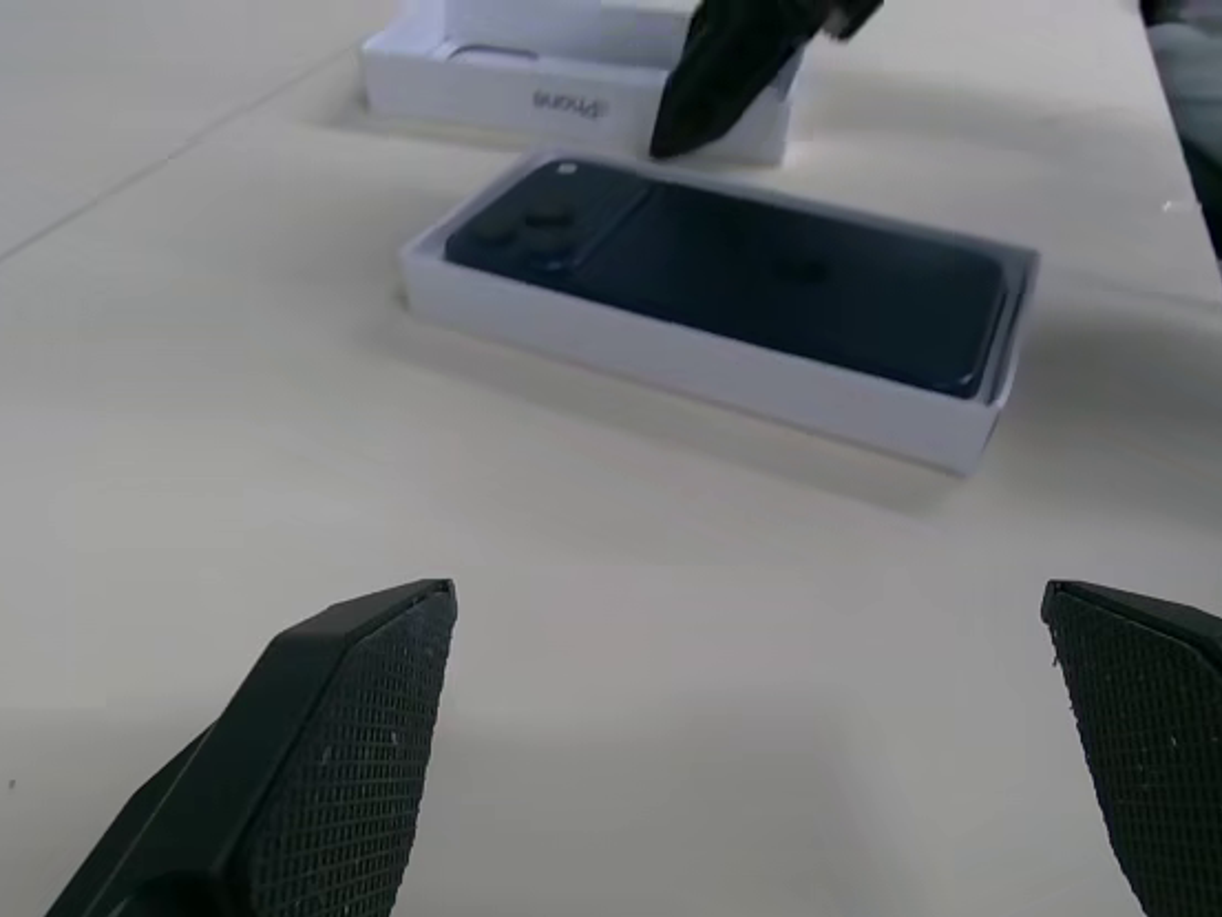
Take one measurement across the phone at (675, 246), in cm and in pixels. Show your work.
Actual size ≈ 15.6 cm
Endpoints: (491, 201), (997, 327)
Size in pixels = √((997 − 491)² + (327 − 201)²) = 521 px
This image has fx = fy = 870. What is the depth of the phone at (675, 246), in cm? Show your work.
Depth = focal length × actual size / size in pixels = 870 × 15.6 / 521 = 26.0 cm
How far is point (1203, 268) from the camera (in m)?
0.302
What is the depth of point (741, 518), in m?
0.204
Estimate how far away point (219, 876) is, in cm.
5.5
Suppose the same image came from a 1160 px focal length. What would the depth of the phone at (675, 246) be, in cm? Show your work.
Depth = focal length × actual size / size in pixels = 1160 × 15.6 / 521 = 34.7 cm
